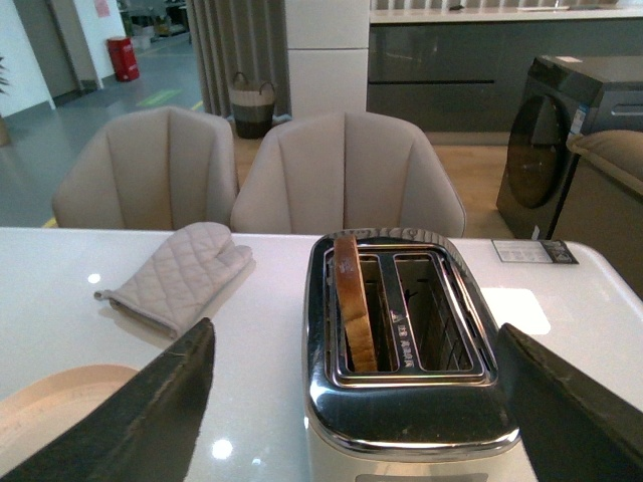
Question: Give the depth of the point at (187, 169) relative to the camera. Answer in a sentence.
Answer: It's about 0.98 m away.

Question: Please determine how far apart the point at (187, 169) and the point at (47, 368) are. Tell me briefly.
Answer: About 0.57 m.

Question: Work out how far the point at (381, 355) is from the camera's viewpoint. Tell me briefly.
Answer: Somewhere near 0.35 m.

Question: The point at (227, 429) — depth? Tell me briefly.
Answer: About 0.45 m from the camera.

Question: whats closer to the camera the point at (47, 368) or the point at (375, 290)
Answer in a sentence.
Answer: I'd say the point at (375, 290).

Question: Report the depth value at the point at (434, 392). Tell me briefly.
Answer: Depth: 0.26 m.

